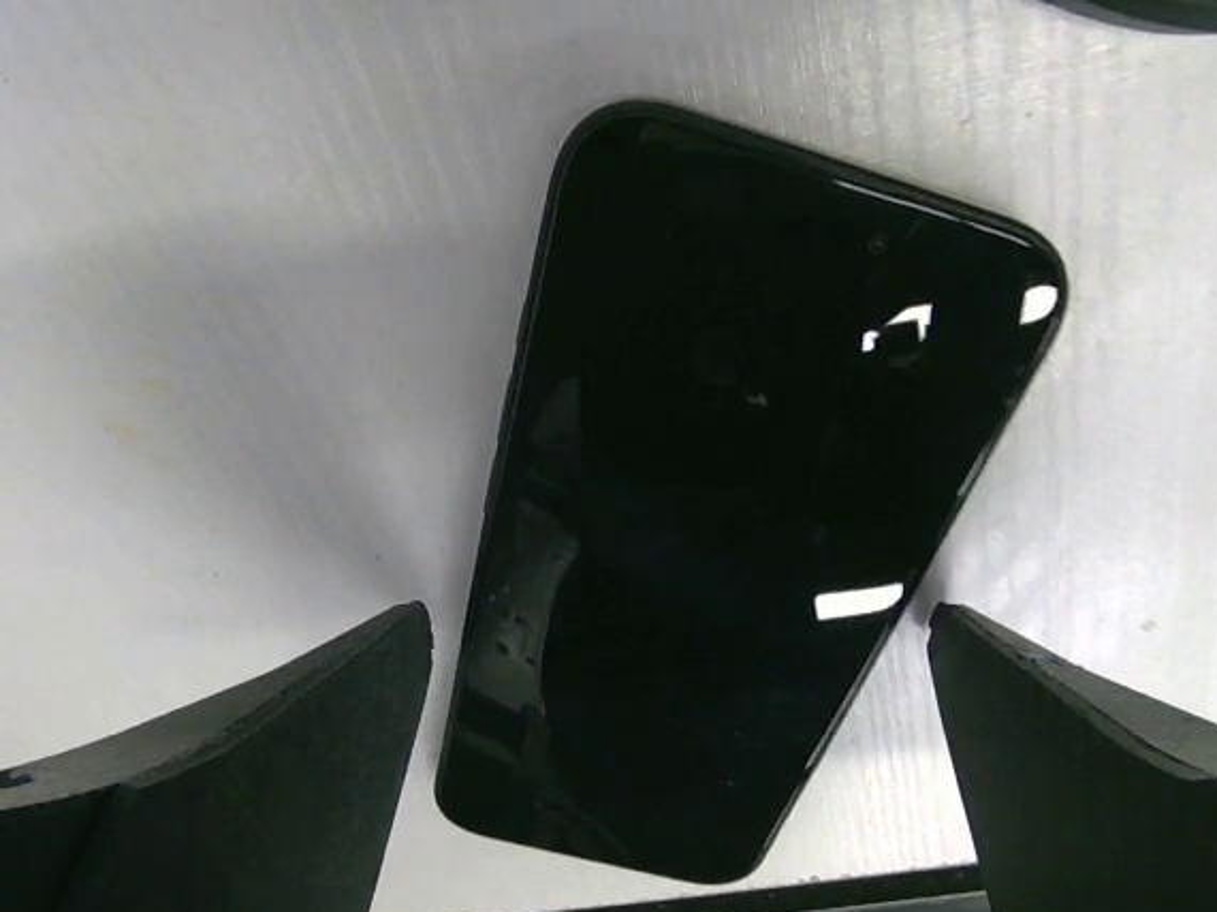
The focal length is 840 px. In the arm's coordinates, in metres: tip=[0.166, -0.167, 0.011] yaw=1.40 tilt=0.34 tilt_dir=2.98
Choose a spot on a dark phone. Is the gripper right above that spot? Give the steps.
Dark phone: at (780, 351)
Going straight down, the gripper lands at: (678, 622)
Offset right in the picture ~ 0.015 m
Offset up in the picture ~ 0.051 m
Picture right, in the arm's axes = (cos(yaw), sin(yaw)) = (cos(1.40), sin(1.40)) = (0.170, 0.985)
Picture up, in the arm's axes = (-sin(yaw), cos(yaw)) = (-0.985, 0.170)
Move = offset right * picture right + offset up * picture up = 0.015 * (0.170, 0.985) + 0.051 * (-0.985, 0.170) = (-0.048, 0.023) m
New position = tip + move = (0.166, -0.167) + (-0.048, 0.023) = (0.118, -0.144) m
Length of the move = sqrt((-0.048)**2 + 0.023**2) = 0.053 m
Lined up (within 0.02 m)? 0.053 >= 0.02, so no
